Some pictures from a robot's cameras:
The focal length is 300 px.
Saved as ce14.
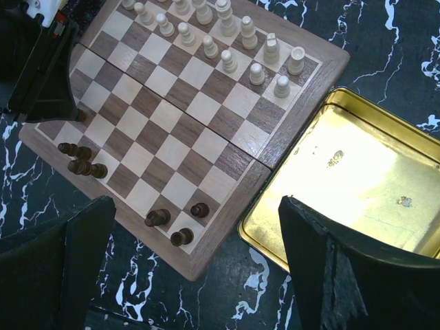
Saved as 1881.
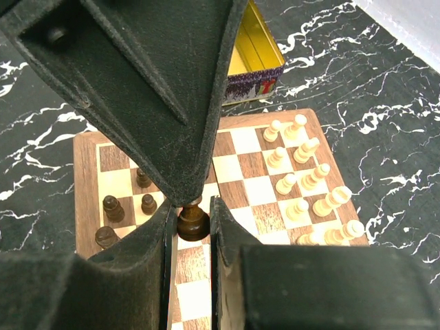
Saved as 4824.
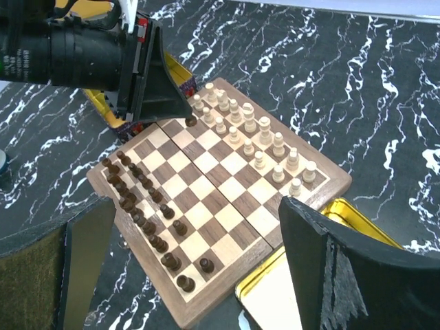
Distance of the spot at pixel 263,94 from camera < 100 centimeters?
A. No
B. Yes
B.
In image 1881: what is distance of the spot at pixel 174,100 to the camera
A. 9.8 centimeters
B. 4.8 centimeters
A.
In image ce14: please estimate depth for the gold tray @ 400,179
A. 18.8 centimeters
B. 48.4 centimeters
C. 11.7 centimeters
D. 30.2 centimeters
D.
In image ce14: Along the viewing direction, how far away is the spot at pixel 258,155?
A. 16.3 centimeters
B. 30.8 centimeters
B.
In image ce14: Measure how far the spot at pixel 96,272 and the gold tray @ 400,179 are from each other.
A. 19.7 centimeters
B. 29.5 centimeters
B.
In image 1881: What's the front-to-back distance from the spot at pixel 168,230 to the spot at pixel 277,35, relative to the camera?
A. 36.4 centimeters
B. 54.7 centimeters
A.
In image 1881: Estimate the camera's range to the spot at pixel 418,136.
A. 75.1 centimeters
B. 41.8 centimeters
B.
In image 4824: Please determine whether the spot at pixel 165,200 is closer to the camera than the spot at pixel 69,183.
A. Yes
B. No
A.
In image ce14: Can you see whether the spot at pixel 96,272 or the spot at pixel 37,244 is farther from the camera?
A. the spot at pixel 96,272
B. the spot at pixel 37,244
A.
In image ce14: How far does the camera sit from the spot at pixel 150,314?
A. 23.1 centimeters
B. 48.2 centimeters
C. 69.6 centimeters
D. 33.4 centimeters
D.
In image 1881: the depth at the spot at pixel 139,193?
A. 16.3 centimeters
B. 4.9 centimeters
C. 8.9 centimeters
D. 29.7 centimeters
D.
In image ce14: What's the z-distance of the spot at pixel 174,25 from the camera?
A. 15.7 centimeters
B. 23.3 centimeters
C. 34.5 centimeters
C.
